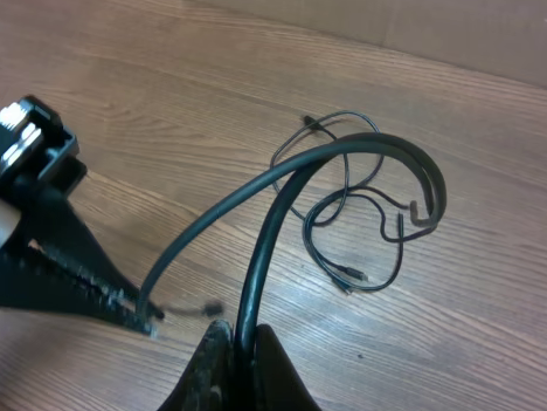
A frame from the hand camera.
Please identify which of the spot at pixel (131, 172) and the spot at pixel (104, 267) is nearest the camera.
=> The spot at pixel (104, 267).
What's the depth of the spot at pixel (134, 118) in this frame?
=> Around 63.0 centimetres.
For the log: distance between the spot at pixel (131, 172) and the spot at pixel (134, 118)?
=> Around 10.0 centimetres.
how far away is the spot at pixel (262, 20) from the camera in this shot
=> Around 68.5 centimetres.
